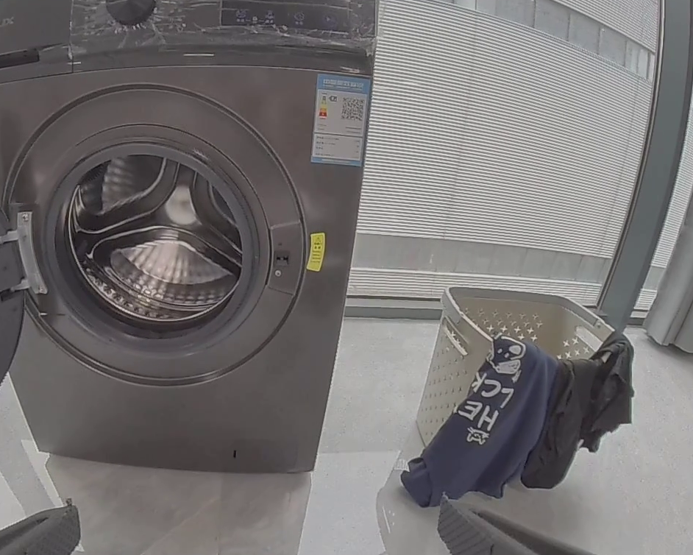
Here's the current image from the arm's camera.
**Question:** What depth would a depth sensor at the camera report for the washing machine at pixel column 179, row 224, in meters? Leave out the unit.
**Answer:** 0.534

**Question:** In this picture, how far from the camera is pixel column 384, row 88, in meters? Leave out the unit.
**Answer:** 1.237

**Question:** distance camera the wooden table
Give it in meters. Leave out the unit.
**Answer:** No wooden table visible

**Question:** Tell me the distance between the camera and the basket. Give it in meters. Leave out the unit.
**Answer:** 0.926

